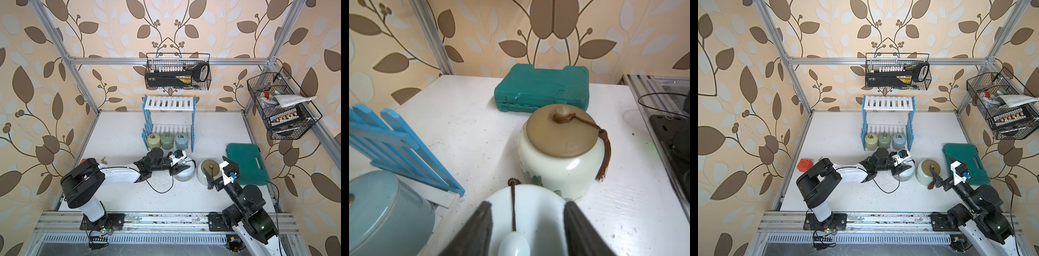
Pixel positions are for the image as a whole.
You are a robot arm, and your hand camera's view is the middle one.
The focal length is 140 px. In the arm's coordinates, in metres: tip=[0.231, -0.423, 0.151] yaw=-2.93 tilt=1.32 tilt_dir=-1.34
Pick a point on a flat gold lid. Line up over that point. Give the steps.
Flat gold lid: at (559, 139)
Where the gripper would land: (530, 219)
Error right in the image ~ 0.036 m
Error up in the image ~ 0.085 m
Image right, in the arm's axes = (cos(yaw), sin(yaw)) = (cos(-2.93), sin(-2.93)) = (-0.978, -0.210)
Image up, in the arm's axes = (-sin(yaw), cos(yaw)) = (0.210, -0.978)
Move = error right * image right + error up * image up = 0.036 * (-0.978, -0.210) + 0.085 * (0.210, -0.978) = (-0.017, -0.091) m
Target = tip + move = (0.231, -0.423) + (-0.017, -0.091) = (0.214, -0.514) m
Distance to move = sqrt((-0.017)**2 + (-0.091)**2) = 0.093 m
Lined up already (within 0.02 m)? 0.093 >= 0.02, so no
